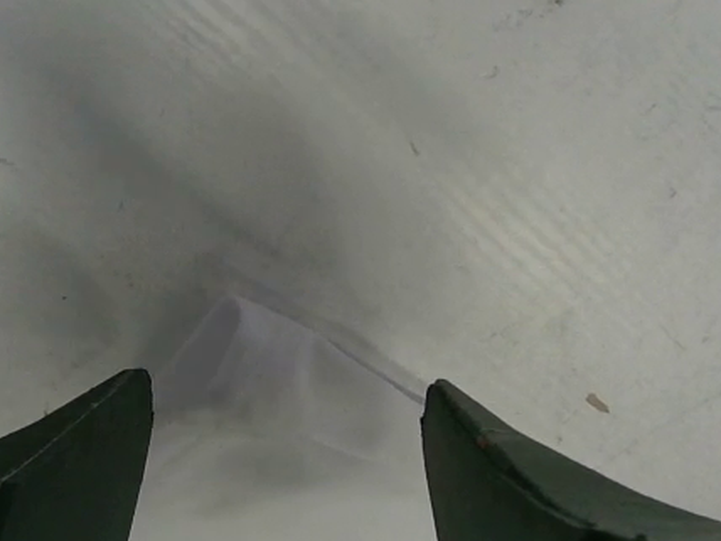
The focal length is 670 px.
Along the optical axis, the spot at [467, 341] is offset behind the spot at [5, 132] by six centimetres.
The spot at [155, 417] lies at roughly sixteen centimetres from the camera.
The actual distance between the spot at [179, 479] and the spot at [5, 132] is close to ten centimetres.
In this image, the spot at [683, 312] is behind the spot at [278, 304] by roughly five centimetres.
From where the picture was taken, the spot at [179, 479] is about seventeen centimetres away.
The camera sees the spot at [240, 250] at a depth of fifteen centimetres.
